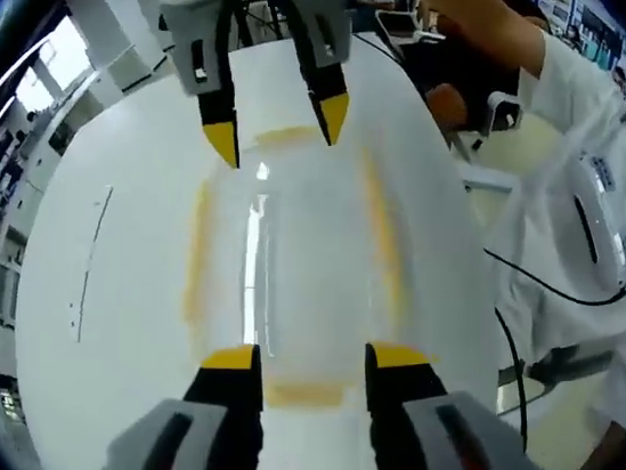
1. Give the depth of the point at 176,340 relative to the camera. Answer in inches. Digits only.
8.4
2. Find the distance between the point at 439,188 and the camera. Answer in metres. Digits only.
0.247
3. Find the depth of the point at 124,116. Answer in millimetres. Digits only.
468
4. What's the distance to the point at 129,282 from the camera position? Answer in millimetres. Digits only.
249
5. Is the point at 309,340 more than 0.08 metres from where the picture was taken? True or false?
true
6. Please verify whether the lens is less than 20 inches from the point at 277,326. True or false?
true
